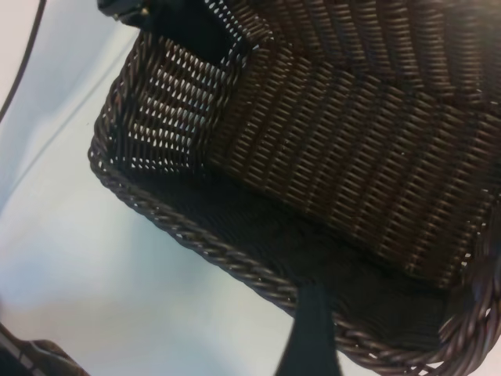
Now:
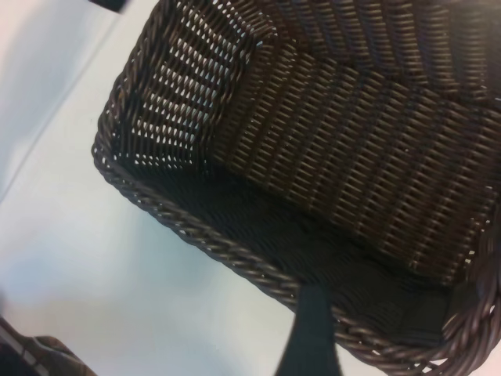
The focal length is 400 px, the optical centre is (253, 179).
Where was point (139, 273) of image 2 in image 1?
[136, 277]
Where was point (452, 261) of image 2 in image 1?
[448, 264]
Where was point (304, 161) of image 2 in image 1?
[300, 165]
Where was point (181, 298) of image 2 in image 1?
[178, 302]
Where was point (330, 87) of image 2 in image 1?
[327, 90]
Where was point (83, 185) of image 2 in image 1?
[80, 188]
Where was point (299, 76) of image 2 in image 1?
[295, 80]
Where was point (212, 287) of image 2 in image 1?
[209, 291]
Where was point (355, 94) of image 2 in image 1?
[352, 97]
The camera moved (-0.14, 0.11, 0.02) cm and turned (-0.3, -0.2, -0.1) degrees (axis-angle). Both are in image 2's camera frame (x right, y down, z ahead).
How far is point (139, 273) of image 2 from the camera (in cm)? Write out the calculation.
In image 1: (136, 277)
Lens distortion: small
Without the rotation = (136, 277) rotated by (0.3, 0.2, 0.1) degrees = (137, 274)
Shift in x = 137 - 139 = -2 px, too small to triangulate
Depth by eye ≈ 40.6 cm
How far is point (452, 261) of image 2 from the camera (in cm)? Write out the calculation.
In image 1: (448, 264)
Lens distortion: small
Without the rotation = (448, 264) rotated by (0.3, 0.2, 0.1) degrees = (449, 262)
Shift in x = 449 - 452 = -3 px, too small to triangulate
Depth by eye ≈ 26.6 cm
